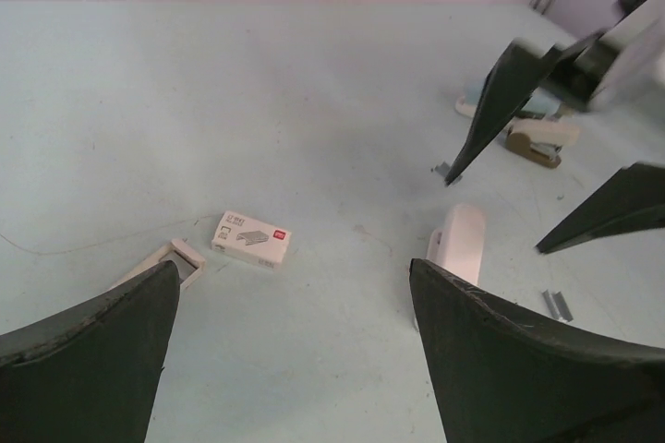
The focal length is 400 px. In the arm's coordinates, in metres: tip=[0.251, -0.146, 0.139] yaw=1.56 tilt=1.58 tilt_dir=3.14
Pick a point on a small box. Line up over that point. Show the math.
Small box: pixel (251, 240)
Going straight down, the gripper lands at: (262, 385)
Gap right in the picture ≈ -0.016 m
Gap up in the picture ≈ 0.098 m
Picture right, in the arm's axes = (cos(yaw), sin(yaw)) = (cos(1.56), sin(1.56)) = (0.011, 1.000)
Picture up, in the arm's axes = (-sin(yaw), cos(yaw)) = (-1.000, 0.011)
Move = gap right · picture right + gap up · picture up = -0.016 · (0.011, 1.000) + 0.098 · (-1.000, 0.011) = (-0.098, -0.015) m
New position = tip + move = (0.251, -0.146) + (-0.098, -0.015) = (0.153, -0.161) m
Distance to move = √((-0.098)² + (-0.015)²) = 0.099 m
Lined up before the move (within 0.02 m)? 0.099 ≥ 0.02, so no
